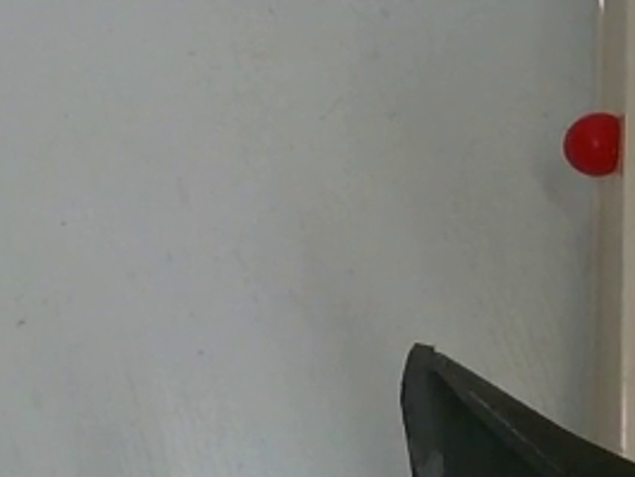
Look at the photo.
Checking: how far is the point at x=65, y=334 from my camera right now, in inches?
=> The depth is 13.5 inches.
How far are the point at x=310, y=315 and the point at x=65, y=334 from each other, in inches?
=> About 3.6 inches.
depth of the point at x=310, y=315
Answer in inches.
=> I'd say 13.1 inches.
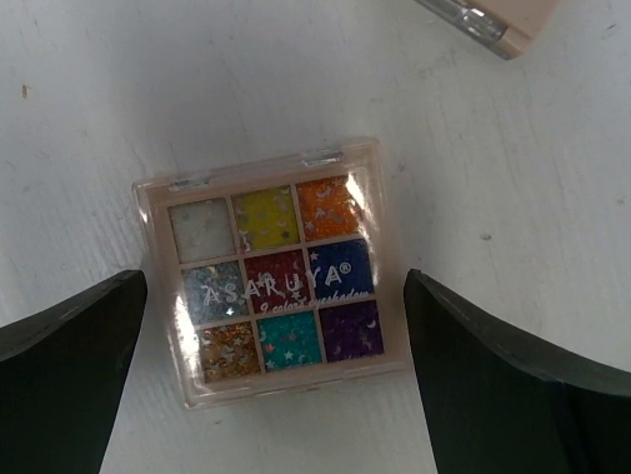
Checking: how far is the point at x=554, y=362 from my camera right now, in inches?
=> The depth is 3.3 inches.
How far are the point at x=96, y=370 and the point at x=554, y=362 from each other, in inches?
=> About 3.8 inches.
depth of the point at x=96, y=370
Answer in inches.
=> I'd say 4.4 inches.
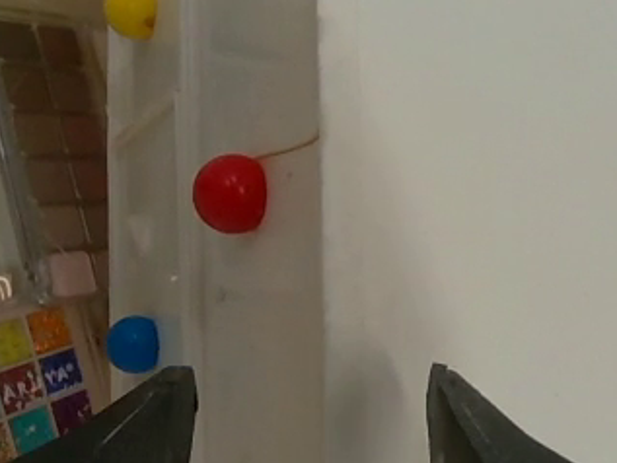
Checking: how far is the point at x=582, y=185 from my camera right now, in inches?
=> The depth is 7.4 inches.
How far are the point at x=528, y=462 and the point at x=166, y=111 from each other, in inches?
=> About 7.0 inches.
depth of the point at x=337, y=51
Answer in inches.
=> I'd say 6.2 inches.
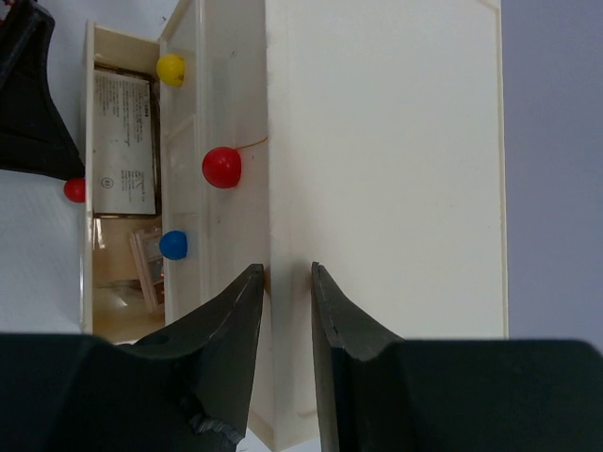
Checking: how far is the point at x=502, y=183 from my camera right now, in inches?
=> The depth is 9.1 inches.
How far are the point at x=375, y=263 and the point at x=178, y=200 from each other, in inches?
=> About 5.5 inches.
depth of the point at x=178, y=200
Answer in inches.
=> I'd say 9.6 inches.
